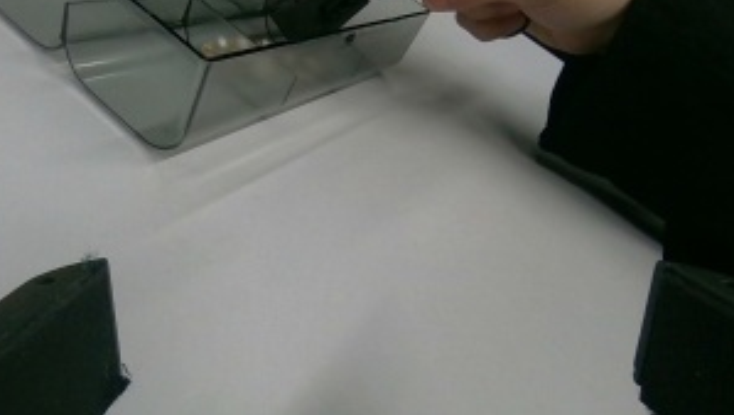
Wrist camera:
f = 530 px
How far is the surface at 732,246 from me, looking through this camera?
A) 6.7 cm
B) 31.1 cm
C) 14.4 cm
B)

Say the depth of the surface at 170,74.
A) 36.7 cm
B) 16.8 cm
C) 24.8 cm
B)

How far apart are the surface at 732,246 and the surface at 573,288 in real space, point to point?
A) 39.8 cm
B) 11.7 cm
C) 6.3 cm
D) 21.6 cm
B)

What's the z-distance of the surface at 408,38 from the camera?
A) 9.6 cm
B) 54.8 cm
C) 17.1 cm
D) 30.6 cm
D)

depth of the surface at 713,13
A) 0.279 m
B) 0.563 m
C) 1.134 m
A)

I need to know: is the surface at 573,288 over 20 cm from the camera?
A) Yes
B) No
A)

